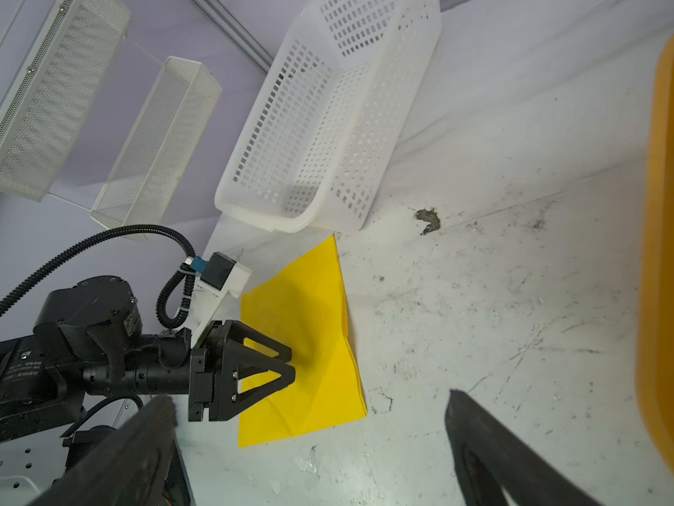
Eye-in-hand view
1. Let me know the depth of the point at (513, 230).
24.6 cm.
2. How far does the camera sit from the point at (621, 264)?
20.1 cm.
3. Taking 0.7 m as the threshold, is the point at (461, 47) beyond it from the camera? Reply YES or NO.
NO.
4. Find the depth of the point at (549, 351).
20.8 cm.
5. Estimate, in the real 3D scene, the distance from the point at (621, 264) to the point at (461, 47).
27.8 cm.
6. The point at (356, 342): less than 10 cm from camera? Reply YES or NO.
NO.
